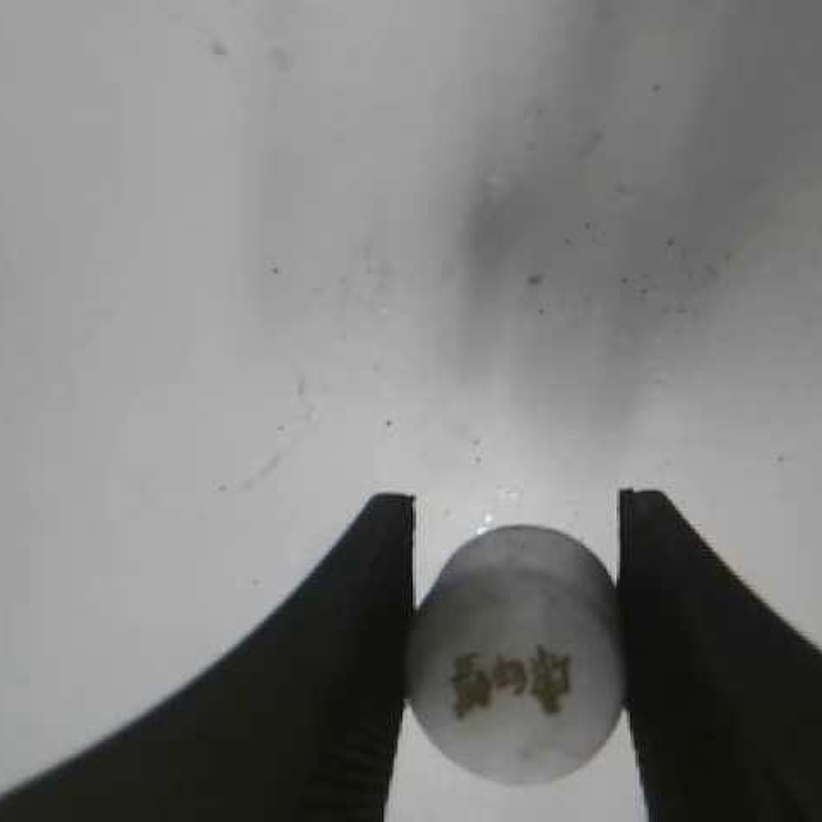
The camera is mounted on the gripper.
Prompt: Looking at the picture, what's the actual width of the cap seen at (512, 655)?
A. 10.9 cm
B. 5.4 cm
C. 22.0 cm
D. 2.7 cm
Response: D

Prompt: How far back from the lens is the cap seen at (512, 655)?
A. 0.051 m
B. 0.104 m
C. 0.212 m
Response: B

